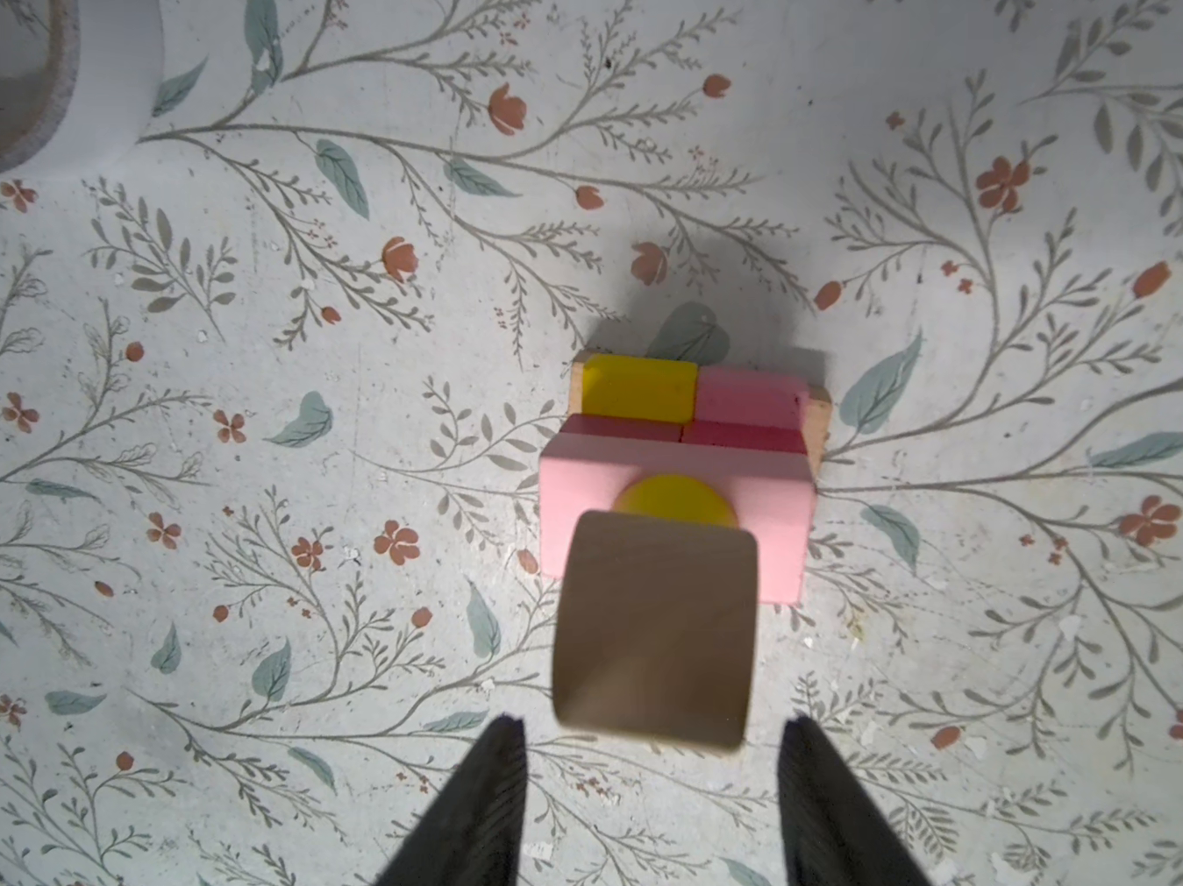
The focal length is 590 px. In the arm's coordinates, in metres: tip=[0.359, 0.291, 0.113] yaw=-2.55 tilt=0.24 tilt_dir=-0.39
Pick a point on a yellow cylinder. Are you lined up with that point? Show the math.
Yellow cylinder: pixel (674, 497)
Where the gripper would land: (692, 490)
Offset right in the image ≈ 0.000 m
Offset up in the image ≈ 0.024 m
Image right, in the arm's axes = (cos(yaw), sin(yaw)) = (cos(-2.55), sin(-2.55)) = (-0.830, -0.558)
Image up, in the arm's axes = (-sin(yaw), cos(yaw)) = (0.558, -0.830)
Move = offset right × image right + offset up × image up = 0.000 × (-0.830, -0.558) + 0.024 × (0.558, -0.830) = (0.013, -0.020) m
New position = tip + move = (0.359, 0.291) + (0.013, -0.020) = (0.372, 0.271) m
Length of the move = √(0.013² + (-0.020)²) = 0.024 m
Lined up (within 0.02 m)? 0.024 ≥ 0.02, so no
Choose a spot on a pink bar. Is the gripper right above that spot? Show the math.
Pink bar: pixel (778, 528)
Where the gripper would land: (692, 490)
Offset right in the image ≈ 0.022 m
Offset up in the image ≈ 0.017 m (measured parallel to the ground, though from here the point appears below the landing spot)
Image right, in the arm's axes = (cos(yaw), sin(yaw)) = (cos(-2.55), sin(-2.55)) = (-0.830, -0.558)
Image up, in the arm's axes = (-sin(yaw), cos(yaw)) = (0.558, -0.830)
Move = offset right × image right + offset up × image up = 0.022 × (-0.830, -0.558) + 0.017 × (0.558, -0.830) = (-0.009, -0.026) m
New position = tip + move = (0.359, 0.291) + (-0.009, -0.026) = (0.350, 0.265) m
Length of the move = √((-0.009)² + (-0.026)²) = 0.028 m
Lined up (within 0.02 m)? 0.028 ≥ 0.02, so no
